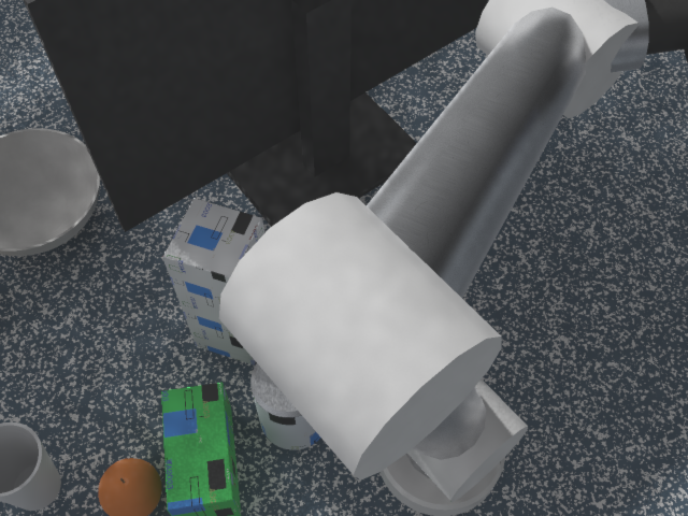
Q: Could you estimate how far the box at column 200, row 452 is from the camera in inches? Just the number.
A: 31.3
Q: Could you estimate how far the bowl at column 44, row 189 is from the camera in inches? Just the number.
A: 40.7
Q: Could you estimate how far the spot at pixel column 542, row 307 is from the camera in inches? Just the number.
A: 37.6
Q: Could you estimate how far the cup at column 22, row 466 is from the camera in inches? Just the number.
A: 33.4
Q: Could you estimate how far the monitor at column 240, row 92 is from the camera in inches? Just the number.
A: 34.2
